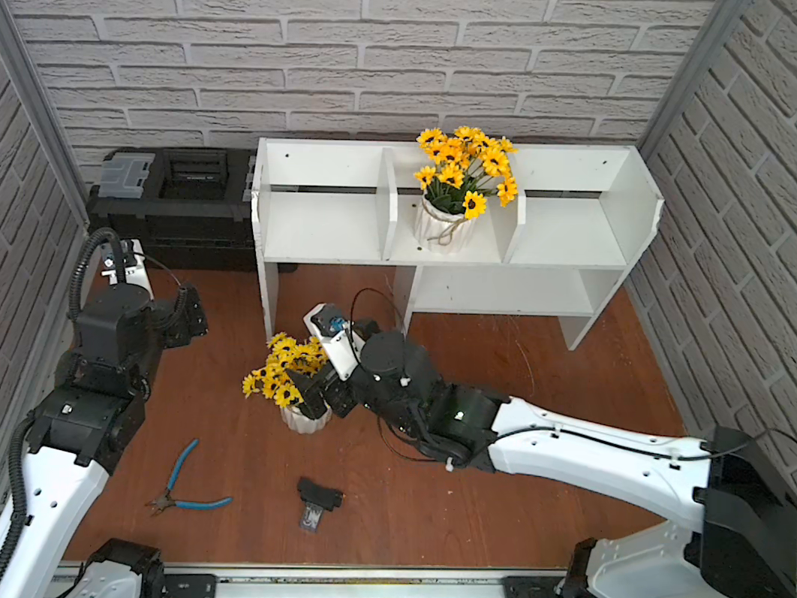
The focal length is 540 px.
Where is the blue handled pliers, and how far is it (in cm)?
(166, 502), 84.0 cm
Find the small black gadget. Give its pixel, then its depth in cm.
(317, 501), 83.5 cm
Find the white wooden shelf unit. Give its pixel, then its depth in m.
(578, 215), 0.902 m
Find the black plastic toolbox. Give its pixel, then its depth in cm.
(180, 208), 101.0 cm
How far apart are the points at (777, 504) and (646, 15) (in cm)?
79.7
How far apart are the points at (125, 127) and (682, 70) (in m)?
1.059
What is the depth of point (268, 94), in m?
1.047
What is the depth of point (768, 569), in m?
0.414
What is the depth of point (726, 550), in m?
0.424
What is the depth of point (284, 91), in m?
1.044
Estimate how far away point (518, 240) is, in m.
0.792
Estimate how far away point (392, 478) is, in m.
0.874
